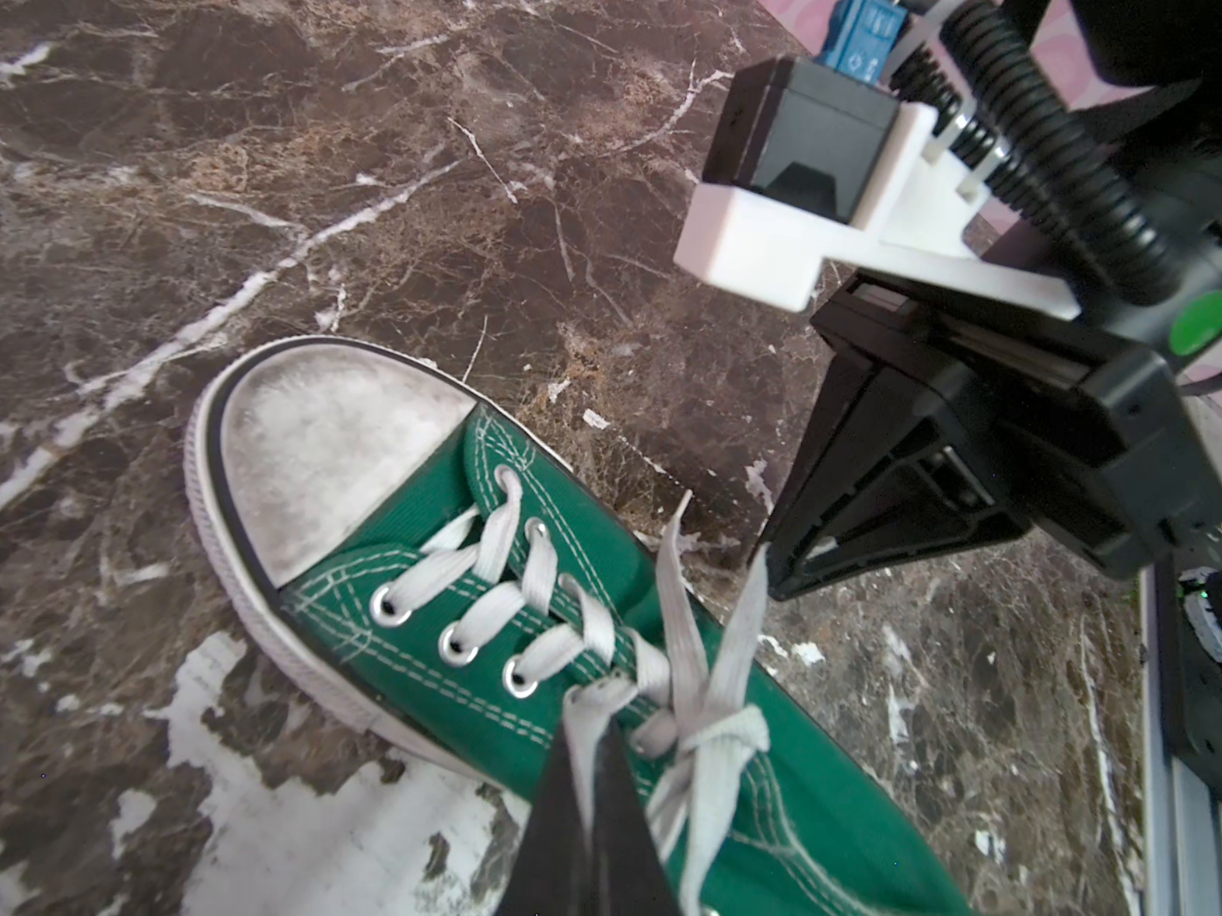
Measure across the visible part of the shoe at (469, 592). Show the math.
Real size: about 23.6 cm
Edge pixels: (189, 427), (947, 874)
Size in pixels = sqrt((947 - 189)^2 + (874 - 427)^2) = 880 px
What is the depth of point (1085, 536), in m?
0.135
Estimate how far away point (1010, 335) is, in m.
0.134
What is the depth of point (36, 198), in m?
0.170
